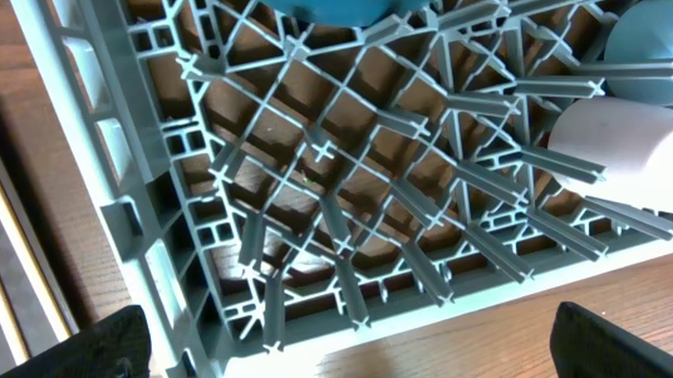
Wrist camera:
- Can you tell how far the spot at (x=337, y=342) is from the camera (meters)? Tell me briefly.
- The spot at (x=337, y=342) has a depth from the camera of 0.317 m.
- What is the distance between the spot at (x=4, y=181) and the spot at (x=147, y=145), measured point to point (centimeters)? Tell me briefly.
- Between the spot at (x=4, y=181) and the spot at (x=147, y=145), the distance is 11.2 cm.
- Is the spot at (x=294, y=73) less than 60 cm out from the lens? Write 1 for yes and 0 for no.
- 1
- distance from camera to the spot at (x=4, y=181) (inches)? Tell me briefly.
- Seen from the camera, the spot at (x=4, y=181) lies at a depth of 10.9 in.
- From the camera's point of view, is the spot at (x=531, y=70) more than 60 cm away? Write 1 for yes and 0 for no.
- 0
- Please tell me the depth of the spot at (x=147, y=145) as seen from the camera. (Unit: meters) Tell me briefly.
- The camera is separated from the spot at (x=147, y=145) by 0.249 m.
